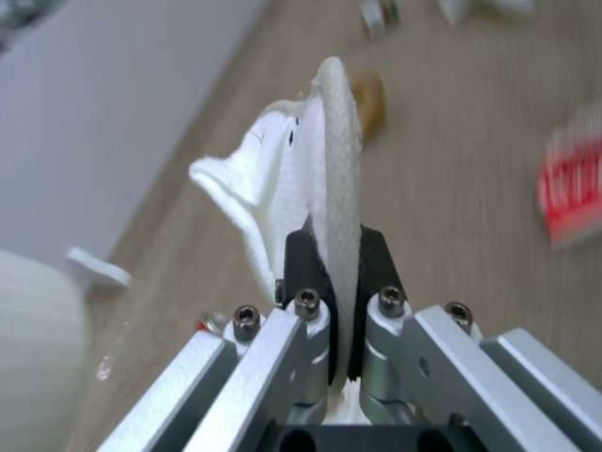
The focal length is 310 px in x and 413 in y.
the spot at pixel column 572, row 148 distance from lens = 366 mm
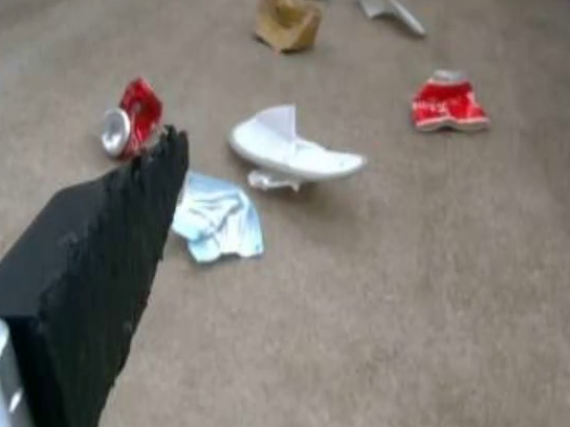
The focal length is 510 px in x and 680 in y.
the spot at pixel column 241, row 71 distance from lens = 1076 mm
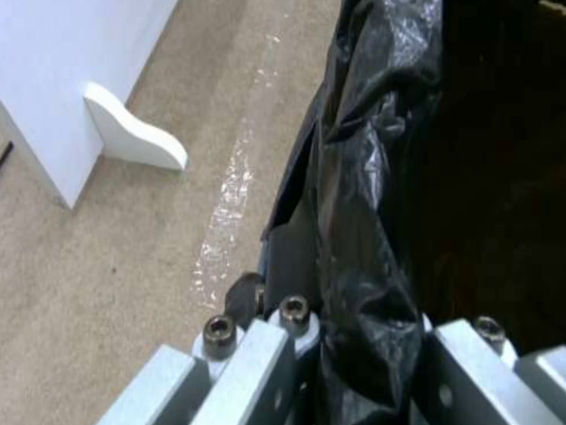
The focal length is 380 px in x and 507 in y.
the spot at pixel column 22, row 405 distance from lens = 475 mm
